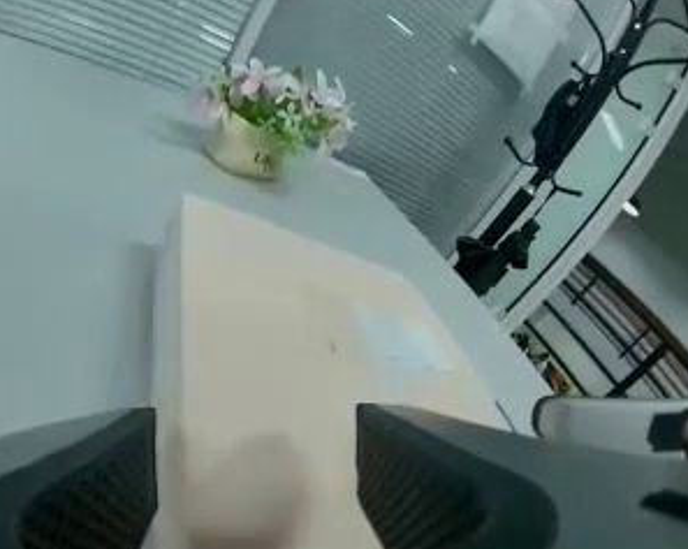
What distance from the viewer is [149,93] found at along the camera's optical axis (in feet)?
1.790

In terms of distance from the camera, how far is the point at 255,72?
1.358 feet

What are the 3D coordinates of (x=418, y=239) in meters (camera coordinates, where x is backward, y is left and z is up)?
(-0.724, -0.152, 0.069)

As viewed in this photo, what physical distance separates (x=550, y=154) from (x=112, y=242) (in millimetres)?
1007

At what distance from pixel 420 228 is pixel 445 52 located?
598 mm

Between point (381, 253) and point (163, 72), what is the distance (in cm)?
59.1

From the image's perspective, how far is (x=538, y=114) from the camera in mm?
1104

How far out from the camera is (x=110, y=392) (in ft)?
0.533

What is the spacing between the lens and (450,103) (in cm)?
95.1

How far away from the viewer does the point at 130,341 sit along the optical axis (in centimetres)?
19.4

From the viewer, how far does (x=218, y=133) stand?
1.438 ft

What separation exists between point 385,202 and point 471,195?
1.906 feet

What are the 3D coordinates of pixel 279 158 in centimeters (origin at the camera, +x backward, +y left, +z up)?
(-46.9, 8.8, 16.4)

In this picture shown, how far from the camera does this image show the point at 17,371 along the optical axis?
0.131 metres

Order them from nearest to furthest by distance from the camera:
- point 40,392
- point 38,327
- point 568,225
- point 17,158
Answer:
point 40,392, point 38,327, point 17,158, point 568,225

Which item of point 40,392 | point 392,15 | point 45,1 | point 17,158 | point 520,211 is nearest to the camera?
point 40,392

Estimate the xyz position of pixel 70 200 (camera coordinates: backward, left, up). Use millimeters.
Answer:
(-240, 237, 61)

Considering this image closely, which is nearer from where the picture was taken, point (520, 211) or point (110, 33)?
point (110, 33)

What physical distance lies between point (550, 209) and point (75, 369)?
1.892m

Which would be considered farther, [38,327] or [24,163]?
[24,163]

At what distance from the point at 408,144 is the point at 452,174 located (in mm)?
232

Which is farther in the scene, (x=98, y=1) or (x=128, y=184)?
(x=98, y=1)

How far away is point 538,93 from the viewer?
103.9cm
